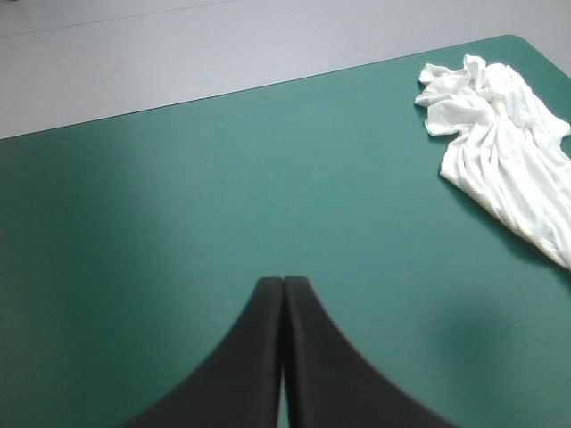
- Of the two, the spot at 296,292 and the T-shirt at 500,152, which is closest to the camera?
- The spot at 296,292.
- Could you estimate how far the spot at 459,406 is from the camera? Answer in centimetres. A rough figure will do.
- 47 cm.
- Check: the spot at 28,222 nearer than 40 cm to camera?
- No.
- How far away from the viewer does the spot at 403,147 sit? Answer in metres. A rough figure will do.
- 0.70 m.
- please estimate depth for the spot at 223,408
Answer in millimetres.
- 62 mm.
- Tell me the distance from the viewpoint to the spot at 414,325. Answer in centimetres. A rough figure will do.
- 52 cm.
